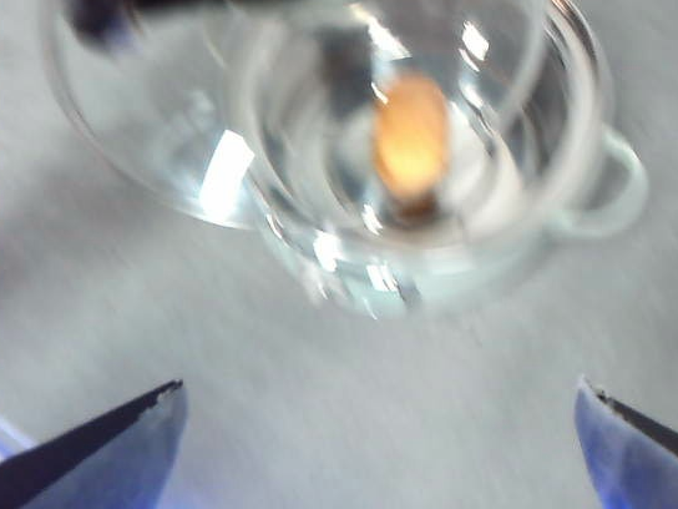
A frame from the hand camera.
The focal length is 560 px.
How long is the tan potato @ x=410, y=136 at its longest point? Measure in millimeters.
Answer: about 92 mm
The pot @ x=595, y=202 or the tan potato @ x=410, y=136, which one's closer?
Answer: the tan potato
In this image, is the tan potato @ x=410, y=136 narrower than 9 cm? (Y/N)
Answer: Y
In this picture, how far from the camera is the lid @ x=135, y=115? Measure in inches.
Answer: about 19.7 in
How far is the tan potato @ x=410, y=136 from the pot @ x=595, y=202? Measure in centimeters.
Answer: about 18.5 cm
